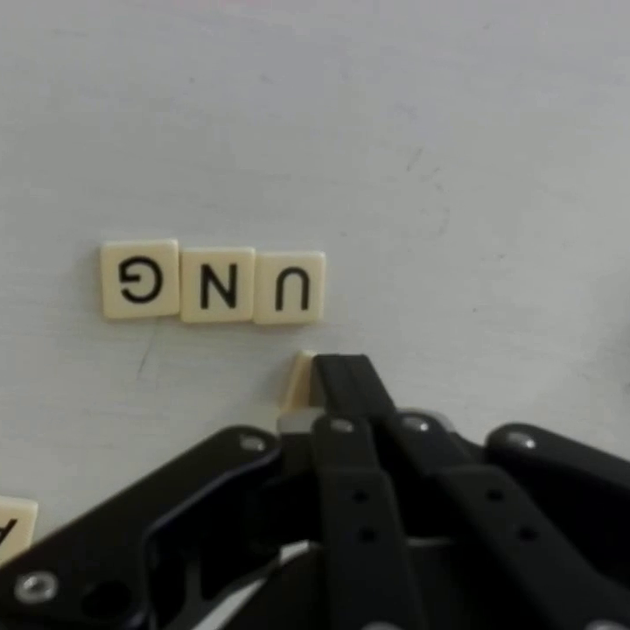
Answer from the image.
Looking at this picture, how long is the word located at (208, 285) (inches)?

2.2 inches

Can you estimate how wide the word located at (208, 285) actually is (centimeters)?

1.9 centimeters

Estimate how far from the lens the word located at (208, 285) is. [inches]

6.3 inches

